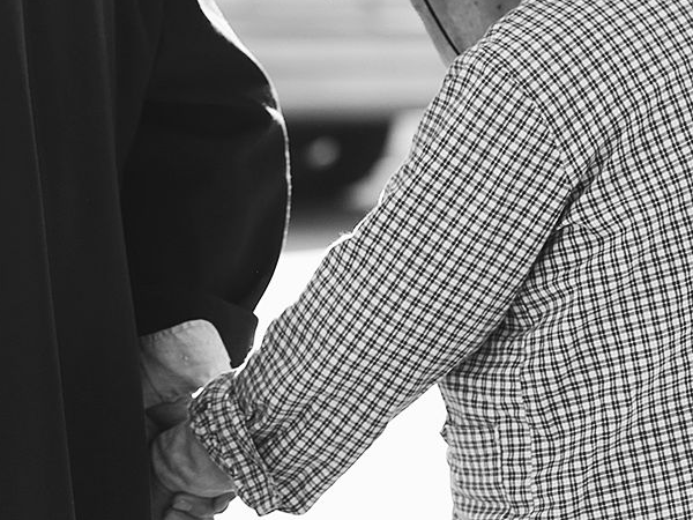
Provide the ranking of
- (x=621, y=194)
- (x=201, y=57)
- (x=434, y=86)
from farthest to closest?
(x=434, y=86) > (x=201, y=57) > (x=621, y=194)

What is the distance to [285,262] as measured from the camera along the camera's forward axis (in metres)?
17.0

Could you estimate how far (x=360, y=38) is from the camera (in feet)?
59.8

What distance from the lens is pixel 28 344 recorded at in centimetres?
529

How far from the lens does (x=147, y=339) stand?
6.04 m

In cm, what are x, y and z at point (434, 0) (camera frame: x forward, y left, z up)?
(553, -9, 26)

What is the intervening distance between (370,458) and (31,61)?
277 inches

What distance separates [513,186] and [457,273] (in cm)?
12

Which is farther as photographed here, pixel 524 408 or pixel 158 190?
pixel 158 190

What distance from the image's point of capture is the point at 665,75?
16.4 feet

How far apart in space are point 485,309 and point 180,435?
2.51ft

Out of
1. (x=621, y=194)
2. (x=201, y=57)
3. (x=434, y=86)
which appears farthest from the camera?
(x=434, y=86)

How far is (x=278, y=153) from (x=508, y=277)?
1.20 m

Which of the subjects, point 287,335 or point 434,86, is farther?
point 434,86

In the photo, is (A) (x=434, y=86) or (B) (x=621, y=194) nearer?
(B) (x=621, y=194)

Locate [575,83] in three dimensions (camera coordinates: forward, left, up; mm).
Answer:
(4943, -208, 160)

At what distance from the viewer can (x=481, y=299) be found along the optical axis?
504 centimetres

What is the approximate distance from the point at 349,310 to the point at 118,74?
76 cm

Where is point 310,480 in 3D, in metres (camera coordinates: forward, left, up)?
(5.42, 0.04, -0.22)

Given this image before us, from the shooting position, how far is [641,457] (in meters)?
5.05

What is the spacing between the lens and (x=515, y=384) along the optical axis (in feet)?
16.7

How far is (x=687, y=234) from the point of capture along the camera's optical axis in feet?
16.5

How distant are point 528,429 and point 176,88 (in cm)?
107
